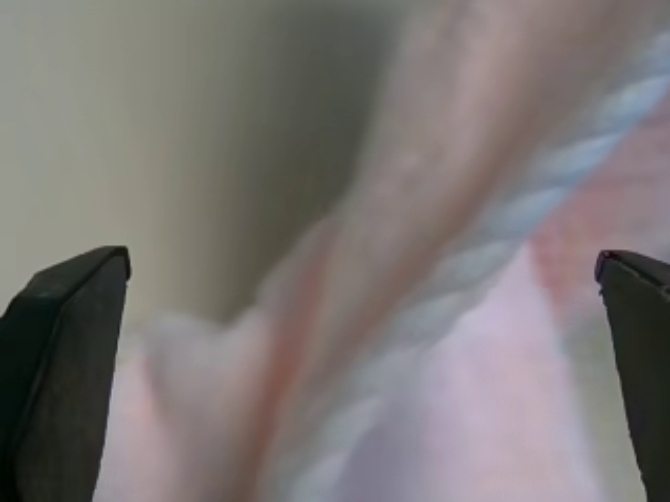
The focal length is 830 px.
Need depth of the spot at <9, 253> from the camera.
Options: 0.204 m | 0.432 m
0.204 m
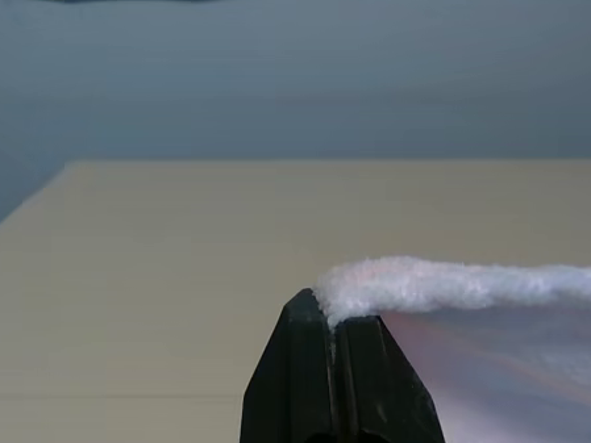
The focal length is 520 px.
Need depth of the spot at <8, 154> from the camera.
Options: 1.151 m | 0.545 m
1.151 m
